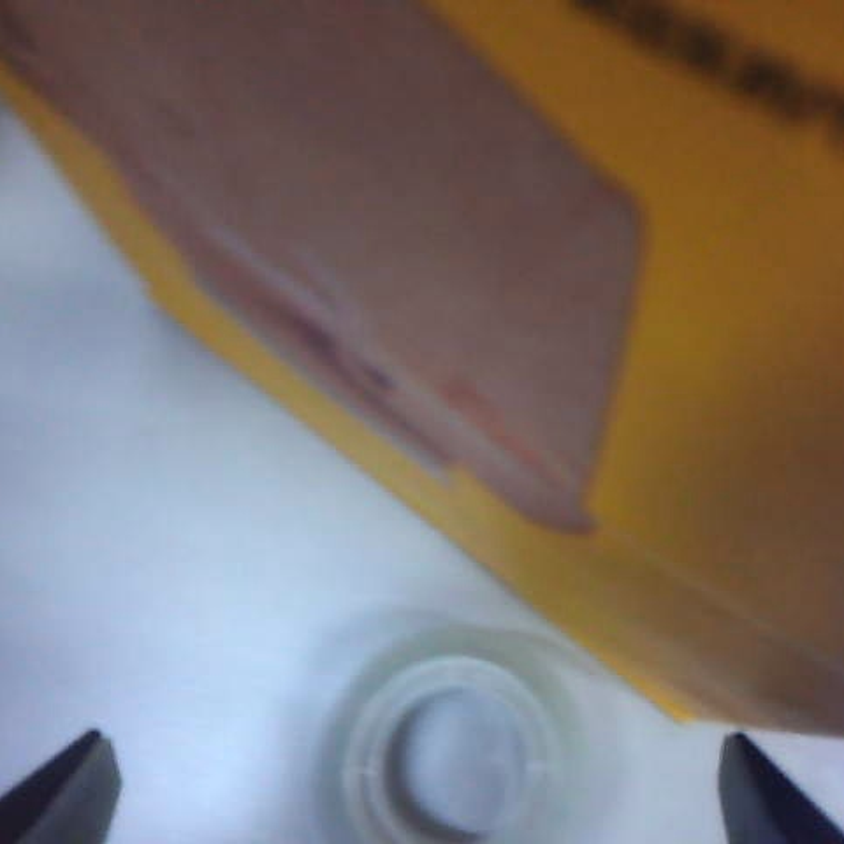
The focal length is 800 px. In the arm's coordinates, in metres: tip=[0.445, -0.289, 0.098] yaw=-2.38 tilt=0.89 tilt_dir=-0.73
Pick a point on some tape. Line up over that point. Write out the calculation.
Tape: pixel (440, 756)
Where the gripper would land: (467, 745)
Error right in the picture ≈ -0.006 m
Error up in the picture ≈ -0.002 m
Picture right, in the arm's axes = (cos(yaw), sin(yaw)) = (cos(-2.38), sin(-2.38)) = (-0.724, -0.690)
Picture up, in the arm's axes = (-sin(yaw), cos(yaw)) = (0.690, -0.724)
Move = error right * picture right + error up * picture up = -0.006 * (-0.724, -0.690) + (-0.002) * (0.690, -0.724) = (0.003, 0.006) m
Goal = tip + move = (0.445, -0.289) + (0.003, 0.006) = (0.448, -0.283) m
Distance to move = sqrt(0.003^2 + 0.006^2) = 0.007 m
Lined up before the move (within 0.02 m)? 0.007 < 0.02, so yes
